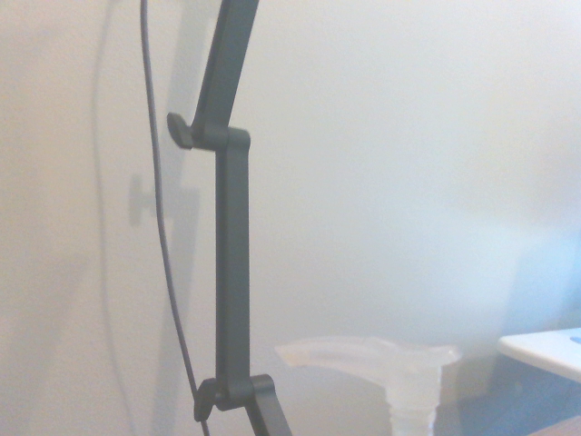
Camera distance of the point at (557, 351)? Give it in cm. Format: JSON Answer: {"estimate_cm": 88.9}
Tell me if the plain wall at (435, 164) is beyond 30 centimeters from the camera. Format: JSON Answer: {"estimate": true}
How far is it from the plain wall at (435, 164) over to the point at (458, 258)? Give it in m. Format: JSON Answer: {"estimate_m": 0.190}
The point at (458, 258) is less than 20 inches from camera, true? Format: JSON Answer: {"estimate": false}
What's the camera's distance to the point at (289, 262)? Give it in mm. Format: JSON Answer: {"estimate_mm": 711}
